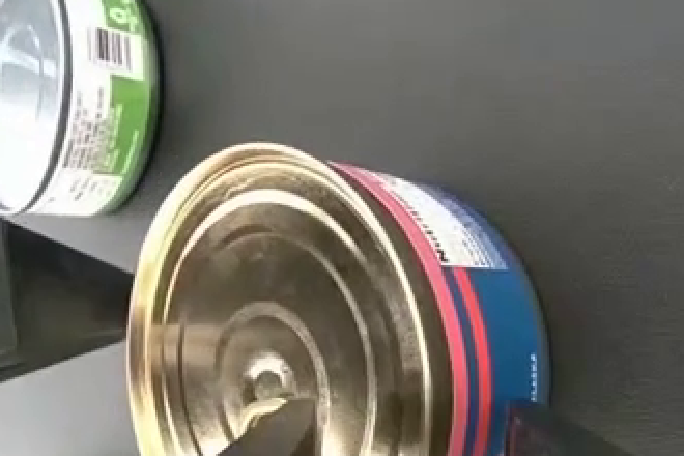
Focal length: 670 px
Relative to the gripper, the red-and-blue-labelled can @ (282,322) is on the left.
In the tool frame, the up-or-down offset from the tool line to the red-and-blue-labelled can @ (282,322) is 1.2 cm up.
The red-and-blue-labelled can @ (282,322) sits 11.8 cm from the camera.
